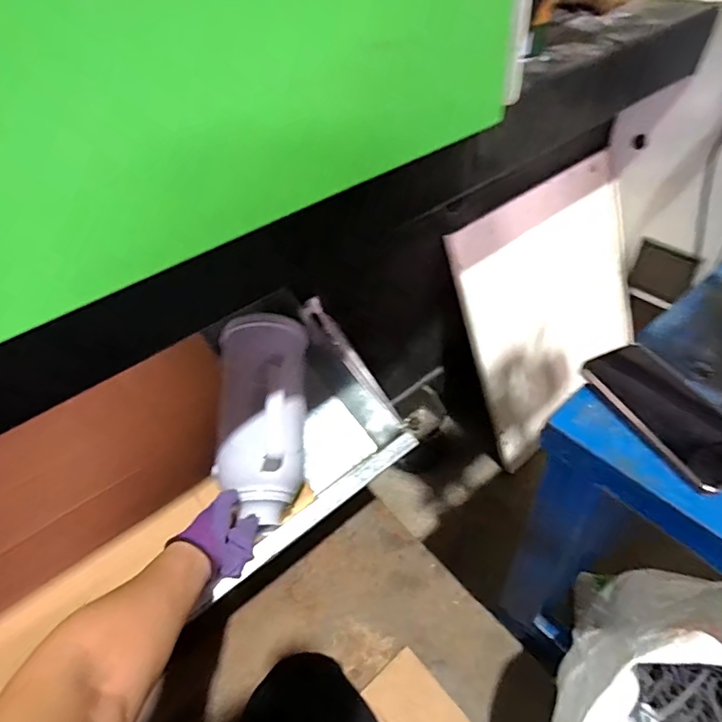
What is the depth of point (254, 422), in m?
0.772
